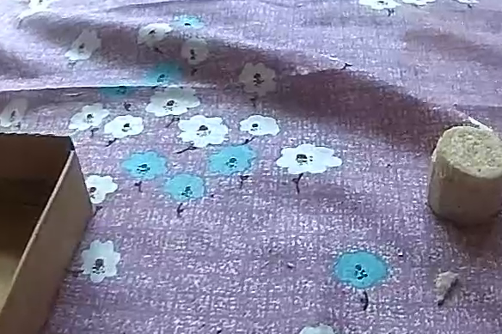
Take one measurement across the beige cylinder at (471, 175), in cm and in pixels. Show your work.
Real size ≈ 4.2 cm
Endpoints: (465, 226), (478, 125)
Apparent size = √((478 − 465)² + (226 − 125)²) = 102 px
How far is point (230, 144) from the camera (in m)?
0.25
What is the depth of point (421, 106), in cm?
24.1
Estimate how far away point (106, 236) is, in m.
0.22
